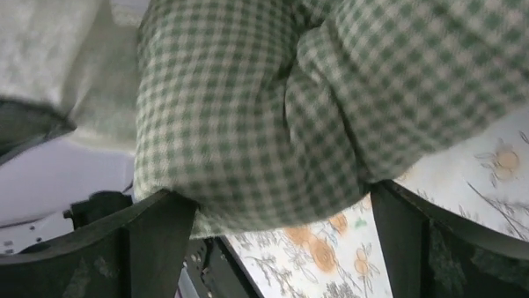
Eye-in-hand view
To be level with the cushion at (308, 75), the gripper must still advance 22 mm.
With respect to the gripper tips, the lateral displacement of the cushion at (308, 75) is 11 mm right.
